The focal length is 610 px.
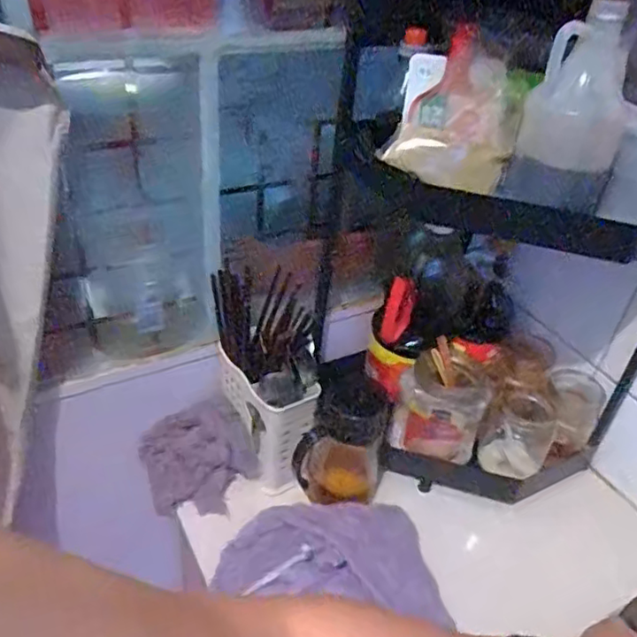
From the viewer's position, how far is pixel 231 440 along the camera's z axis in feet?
2.524

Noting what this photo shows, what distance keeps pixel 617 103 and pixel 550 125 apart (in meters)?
0.056

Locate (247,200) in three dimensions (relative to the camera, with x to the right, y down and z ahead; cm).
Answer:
(-8.4, -13.8, 71.6)

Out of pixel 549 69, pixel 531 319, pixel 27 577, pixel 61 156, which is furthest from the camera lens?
pixel 531 319

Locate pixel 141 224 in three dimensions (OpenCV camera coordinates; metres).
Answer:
(-0.198, -0.106, 0.685)

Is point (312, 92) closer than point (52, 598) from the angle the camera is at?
No

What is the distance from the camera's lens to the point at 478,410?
0.752 m

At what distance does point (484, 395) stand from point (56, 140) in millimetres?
560

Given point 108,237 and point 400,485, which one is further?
point 400,485

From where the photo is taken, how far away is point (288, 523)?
2.312 ft

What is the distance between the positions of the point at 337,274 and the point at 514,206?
11.51 inches

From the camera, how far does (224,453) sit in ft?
2.519

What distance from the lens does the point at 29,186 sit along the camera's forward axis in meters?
0.616

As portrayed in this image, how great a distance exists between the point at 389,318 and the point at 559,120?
346 mm

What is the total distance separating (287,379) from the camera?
743 millimetres

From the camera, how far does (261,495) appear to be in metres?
0.779

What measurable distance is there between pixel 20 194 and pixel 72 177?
0.186 ft

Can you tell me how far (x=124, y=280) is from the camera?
709mm

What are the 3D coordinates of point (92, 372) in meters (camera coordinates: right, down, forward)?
(-0.272, 0.065, 0.734)

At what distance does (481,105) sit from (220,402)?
0.476 metres

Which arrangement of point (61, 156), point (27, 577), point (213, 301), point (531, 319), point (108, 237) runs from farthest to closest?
point (531, 319)
point (213, 301)
point (108, 237)
point (61, 156)
point (27, 577)

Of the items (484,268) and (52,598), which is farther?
(484,268)

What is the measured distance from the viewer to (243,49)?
608 millimetres
